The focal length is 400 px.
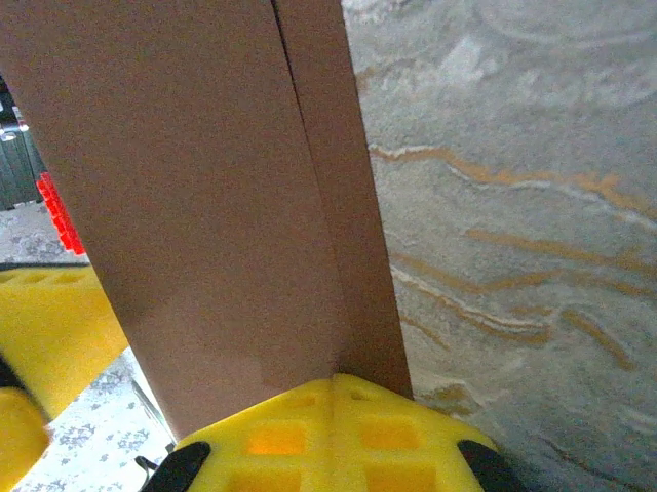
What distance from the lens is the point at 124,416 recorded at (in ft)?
2.197

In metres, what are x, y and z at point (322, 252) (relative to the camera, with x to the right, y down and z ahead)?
(-0.001, 0.001, 0.076)

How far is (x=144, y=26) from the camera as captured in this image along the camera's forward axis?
0.071 m

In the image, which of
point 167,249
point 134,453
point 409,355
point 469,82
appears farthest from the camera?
point 134,453

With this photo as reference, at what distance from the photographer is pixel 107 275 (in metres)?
0.103

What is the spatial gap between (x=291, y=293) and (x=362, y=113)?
4.1 cm

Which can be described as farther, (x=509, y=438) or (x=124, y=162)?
(x=124, y=162)

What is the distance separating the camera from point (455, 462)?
5.8cm

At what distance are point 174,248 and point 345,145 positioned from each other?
5.0 cm

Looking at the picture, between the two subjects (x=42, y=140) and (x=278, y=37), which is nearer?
(x=278, y=37)

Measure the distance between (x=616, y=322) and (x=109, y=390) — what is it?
0.763 metres

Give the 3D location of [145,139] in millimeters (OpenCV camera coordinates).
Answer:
(-38, -22, 82)

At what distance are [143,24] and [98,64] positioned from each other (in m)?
0.015

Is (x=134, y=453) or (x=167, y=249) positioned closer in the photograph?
(x=167, y=249)

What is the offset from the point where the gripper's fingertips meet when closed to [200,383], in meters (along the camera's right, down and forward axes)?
(-0.036, 0.002, 0.016)

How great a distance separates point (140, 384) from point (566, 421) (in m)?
0.600

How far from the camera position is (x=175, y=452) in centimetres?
6.2

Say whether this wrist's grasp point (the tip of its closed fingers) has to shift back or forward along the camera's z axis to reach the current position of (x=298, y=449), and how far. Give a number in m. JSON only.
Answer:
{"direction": "back", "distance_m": 0.022}

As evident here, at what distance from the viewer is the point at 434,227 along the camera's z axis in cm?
5.7

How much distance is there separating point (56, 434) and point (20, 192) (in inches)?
15.81

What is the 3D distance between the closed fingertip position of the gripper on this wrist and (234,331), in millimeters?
28

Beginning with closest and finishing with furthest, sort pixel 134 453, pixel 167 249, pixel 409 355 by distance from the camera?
pixel 409 355, pixel 167 249, pixel 134 453

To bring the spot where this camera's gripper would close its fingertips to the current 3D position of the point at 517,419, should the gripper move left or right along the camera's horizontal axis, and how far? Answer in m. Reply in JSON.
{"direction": "right", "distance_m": 0.026}

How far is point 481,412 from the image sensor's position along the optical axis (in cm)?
6.3

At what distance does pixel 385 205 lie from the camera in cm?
6.3

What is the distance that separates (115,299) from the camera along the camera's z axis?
107mm

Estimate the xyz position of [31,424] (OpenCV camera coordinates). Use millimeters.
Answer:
(-62, 37, 82)
